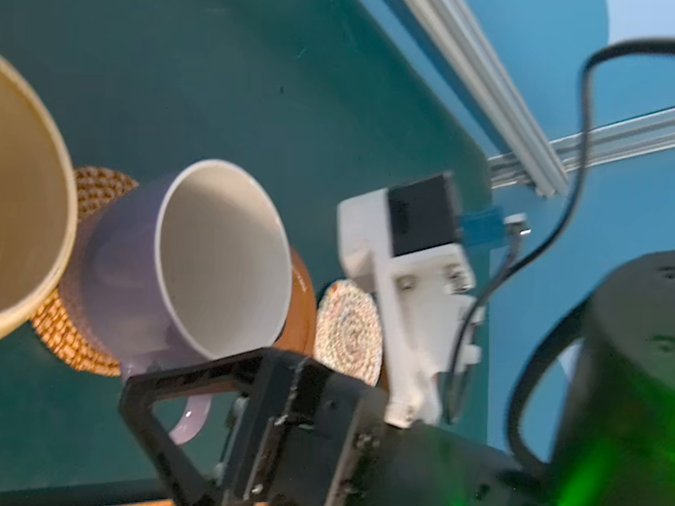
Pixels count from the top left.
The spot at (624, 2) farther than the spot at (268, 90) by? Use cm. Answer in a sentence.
In this image, the spot at (624, 2) is behind the spot at (268, 90) by roughly 17.2 centimeters.
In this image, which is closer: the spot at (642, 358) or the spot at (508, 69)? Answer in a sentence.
Of the spot at (642, 358) and the spot at (508, 69), the one in front from the camera's view is the spot at (642, 358).
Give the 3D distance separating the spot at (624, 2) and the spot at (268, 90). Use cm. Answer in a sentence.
The spot at (624, 2) and the spot at (268, 90) are 39.1 centimeters apart.
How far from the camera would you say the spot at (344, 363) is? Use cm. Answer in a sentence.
From the viewpoint of this photo, the spot at (344, 363) is 46.1 centimeters away.
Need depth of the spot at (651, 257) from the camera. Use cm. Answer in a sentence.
Relative to the camera, the spot at (651, 257) sits at a depth of 14.9 centimeters.
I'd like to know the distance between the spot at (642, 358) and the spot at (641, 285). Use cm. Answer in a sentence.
A straight line from the spot at (642, 358) to the spot at (641, 285) would be 2.6 centimeters long.
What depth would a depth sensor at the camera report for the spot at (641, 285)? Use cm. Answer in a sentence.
The estimated depth of the spot at (641, 285) from the camera is 14.0 centimeters.
